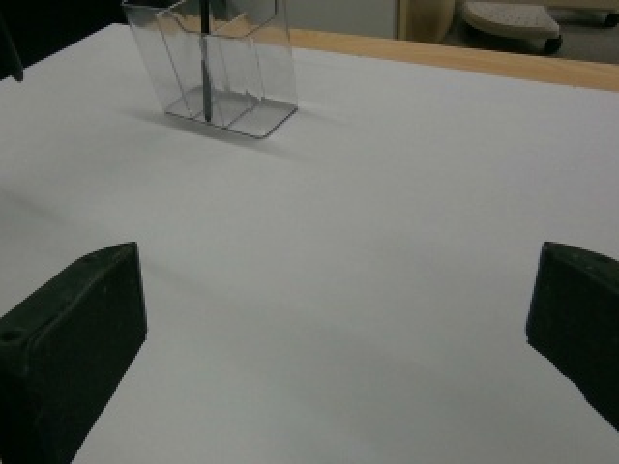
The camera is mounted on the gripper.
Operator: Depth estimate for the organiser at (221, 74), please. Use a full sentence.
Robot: The organiser at (221, 74) appears at a camera distance of 32.4 centimeters.
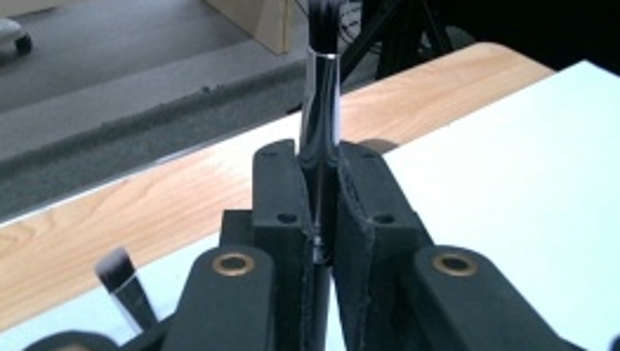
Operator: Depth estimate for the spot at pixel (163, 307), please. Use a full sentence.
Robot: The spot at pixel (163, 307) appears at a camera distance of 27.2 centimeters.
